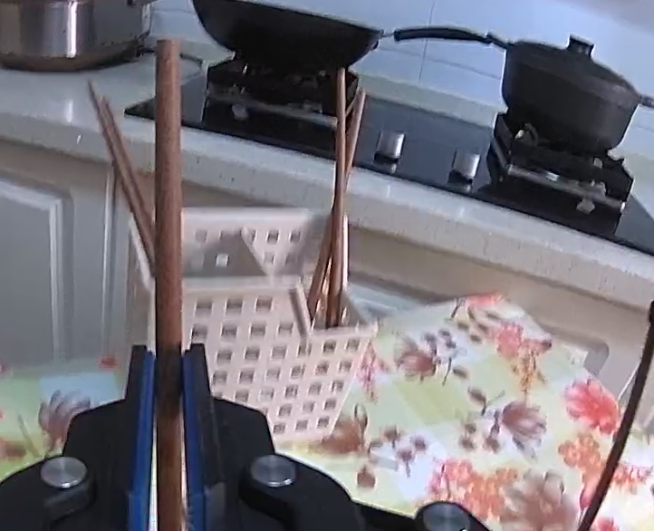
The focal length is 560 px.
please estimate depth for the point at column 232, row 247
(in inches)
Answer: 14.2
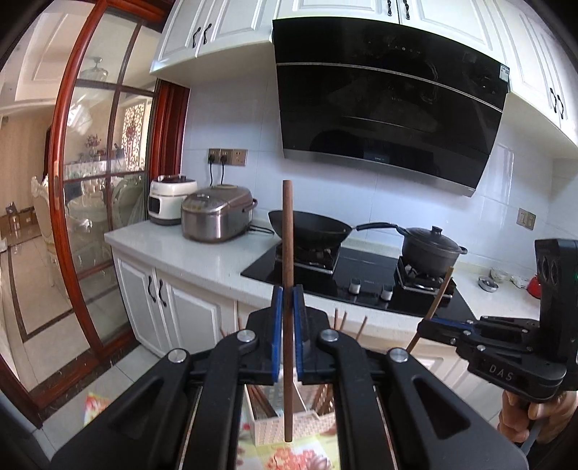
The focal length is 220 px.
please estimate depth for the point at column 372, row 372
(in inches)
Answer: 2.5
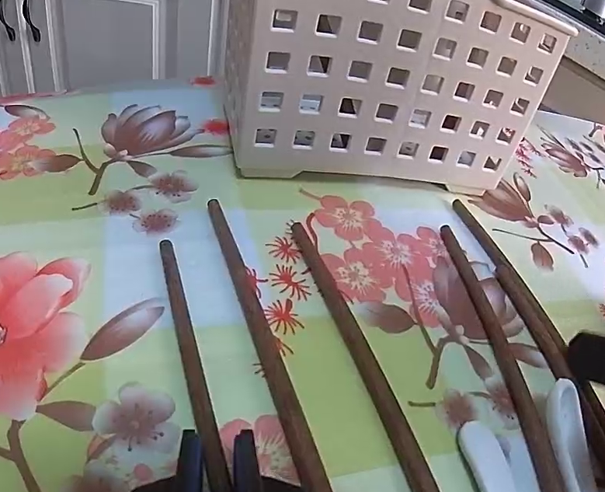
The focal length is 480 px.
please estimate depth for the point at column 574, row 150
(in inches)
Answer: 14.0
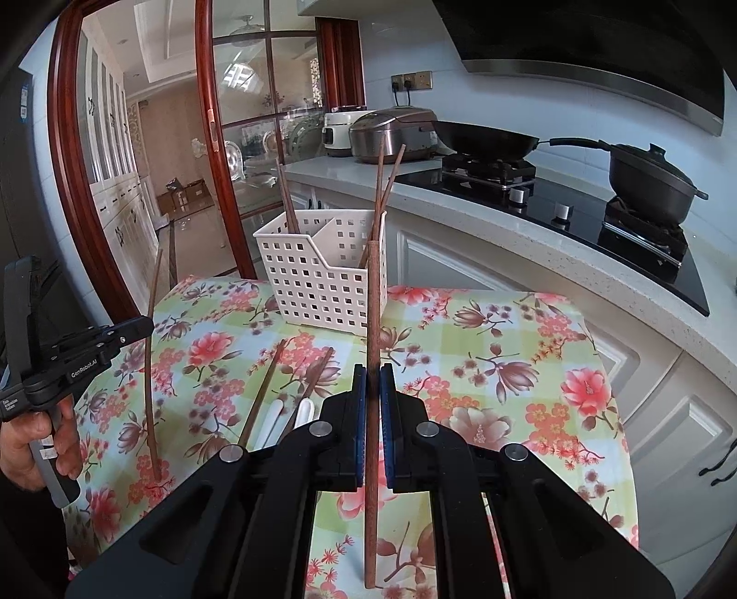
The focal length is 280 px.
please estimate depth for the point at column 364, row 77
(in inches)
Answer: 46.7
